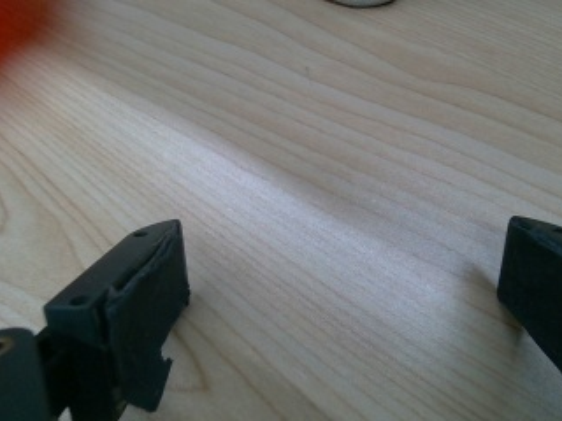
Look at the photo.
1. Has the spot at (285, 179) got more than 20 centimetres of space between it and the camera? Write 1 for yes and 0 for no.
0
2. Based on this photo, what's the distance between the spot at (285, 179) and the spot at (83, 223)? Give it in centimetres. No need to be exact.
Roughly 6 centimetres.
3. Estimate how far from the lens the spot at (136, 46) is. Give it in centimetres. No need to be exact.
About 15 centimetres from the camera.
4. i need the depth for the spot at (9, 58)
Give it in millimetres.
That's 155 millimetres.
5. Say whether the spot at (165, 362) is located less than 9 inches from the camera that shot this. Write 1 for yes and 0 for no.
1
